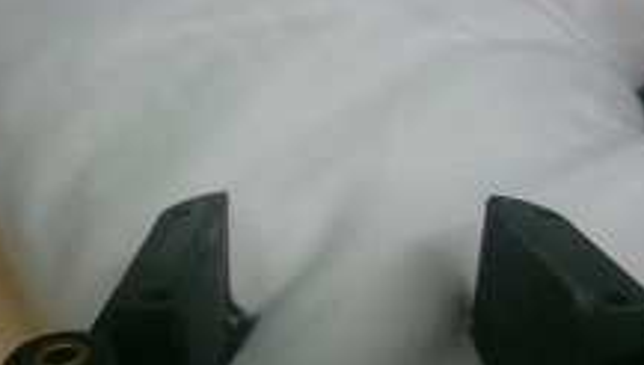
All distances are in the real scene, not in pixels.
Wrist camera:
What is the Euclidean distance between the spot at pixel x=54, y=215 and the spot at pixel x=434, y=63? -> 9.7 centimetres
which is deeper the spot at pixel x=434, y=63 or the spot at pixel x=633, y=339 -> the spot at pixel x=434, y=63
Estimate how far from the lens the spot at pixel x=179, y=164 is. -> 13.5 centimetres
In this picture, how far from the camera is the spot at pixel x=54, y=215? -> 13.5 centimetres
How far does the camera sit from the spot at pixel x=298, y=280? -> 11.8 centimetres
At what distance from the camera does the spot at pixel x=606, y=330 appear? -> 7.2 centimetres
